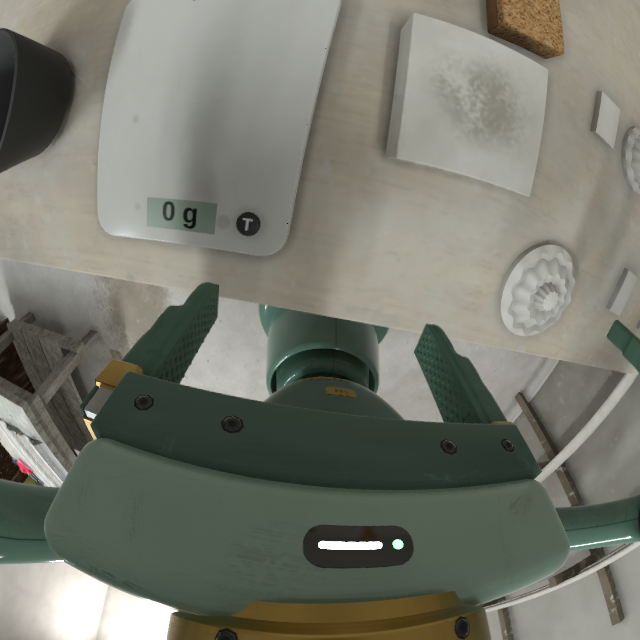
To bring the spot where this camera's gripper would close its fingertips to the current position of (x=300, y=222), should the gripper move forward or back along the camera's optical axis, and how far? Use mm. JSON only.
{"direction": "forward", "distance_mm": 64}

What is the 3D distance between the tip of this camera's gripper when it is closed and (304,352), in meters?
0.589

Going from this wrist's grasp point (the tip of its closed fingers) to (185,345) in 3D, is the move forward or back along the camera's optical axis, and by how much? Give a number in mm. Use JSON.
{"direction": "back", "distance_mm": 49}

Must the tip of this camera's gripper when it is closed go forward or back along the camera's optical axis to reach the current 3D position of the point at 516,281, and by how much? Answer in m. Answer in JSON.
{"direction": "forward", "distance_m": 0.074}

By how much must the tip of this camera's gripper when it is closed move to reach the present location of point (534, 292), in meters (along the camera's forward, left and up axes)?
(0.074, -0.203, 0.026)

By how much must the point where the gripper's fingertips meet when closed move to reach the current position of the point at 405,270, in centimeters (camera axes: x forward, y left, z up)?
(8.4, -7.0, 4.2)

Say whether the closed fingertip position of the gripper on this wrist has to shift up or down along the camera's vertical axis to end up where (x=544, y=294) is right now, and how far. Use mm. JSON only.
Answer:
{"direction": "up", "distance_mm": 24}

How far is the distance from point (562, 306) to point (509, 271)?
92 mm

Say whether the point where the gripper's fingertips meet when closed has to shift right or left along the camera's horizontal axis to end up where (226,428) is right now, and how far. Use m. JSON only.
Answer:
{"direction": "left", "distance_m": 0.021}

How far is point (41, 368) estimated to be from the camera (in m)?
1.215

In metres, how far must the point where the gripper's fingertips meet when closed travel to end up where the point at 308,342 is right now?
0.565

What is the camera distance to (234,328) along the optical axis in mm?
1319

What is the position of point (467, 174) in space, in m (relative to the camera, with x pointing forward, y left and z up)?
(0.162, -0.098, 0.097)

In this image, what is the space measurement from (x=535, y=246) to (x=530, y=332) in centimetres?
9.4

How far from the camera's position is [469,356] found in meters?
1.410

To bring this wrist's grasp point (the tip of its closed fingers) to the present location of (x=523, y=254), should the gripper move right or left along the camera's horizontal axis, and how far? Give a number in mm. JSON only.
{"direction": "right", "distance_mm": 186}

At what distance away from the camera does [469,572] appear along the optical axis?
0.033 metres

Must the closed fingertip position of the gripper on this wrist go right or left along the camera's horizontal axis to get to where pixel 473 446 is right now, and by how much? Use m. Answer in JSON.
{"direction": "right", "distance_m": 0.037}

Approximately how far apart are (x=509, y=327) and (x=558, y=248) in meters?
0.096

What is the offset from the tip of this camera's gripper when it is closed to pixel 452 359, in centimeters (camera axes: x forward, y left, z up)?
(-2.8, -5.9, -1.8)
